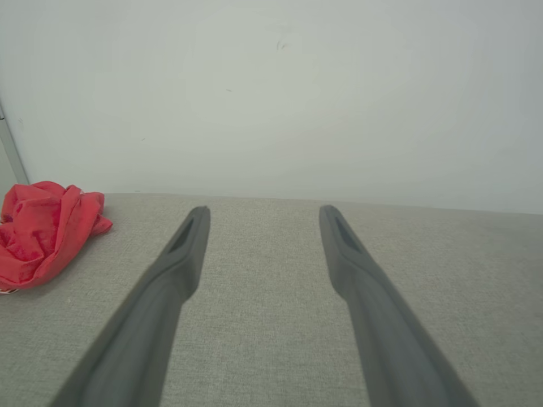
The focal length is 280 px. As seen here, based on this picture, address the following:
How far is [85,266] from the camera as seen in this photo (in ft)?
1.04

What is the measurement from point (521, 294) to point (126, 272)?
17.19 inches

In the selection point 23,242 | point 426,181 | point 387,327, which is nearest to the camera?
point 387,327

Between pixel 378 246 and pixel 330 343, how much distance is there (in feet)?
0.55

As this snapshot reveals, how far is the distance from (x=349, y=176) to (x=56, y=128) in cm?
72.5

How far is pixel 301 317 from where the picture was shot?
262 millimetres

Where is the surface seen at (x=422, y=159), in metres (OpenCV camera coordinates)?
(0.360, -0.105, 0.649)

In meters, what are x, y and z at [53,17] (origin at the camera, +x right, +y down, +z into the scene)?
(-0.456, -0.389, 0.548)

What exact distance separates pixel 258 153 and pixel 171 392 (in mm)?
528

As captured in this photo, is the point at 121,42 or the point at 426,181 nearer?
the point at 121,42

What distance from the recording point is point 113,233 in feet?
1.24

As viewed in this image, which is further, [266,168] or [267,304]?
[266,168]

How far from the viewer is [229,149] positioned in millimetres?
663

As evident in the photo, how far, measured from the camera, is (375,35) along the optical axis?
54.2 cm

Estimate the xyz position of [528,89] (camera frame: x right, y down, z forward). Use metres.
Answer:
(0.562, -0.250, 0.567)

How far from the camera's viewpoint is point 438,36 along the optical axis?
53.5cm

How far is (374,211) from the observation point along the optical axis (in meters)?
0.47

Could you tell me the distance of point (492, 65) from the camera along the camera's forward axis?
552 mm

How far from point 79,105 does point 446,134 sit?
33.58 inches

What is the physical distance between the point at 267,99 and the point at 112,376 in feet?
2.01

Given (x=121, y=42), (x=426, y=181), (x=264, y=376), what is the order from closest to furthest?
(x=264, y=376), (x=121, y=42), (x=426, y=181)

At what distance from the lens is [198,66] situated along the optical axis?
0.58m
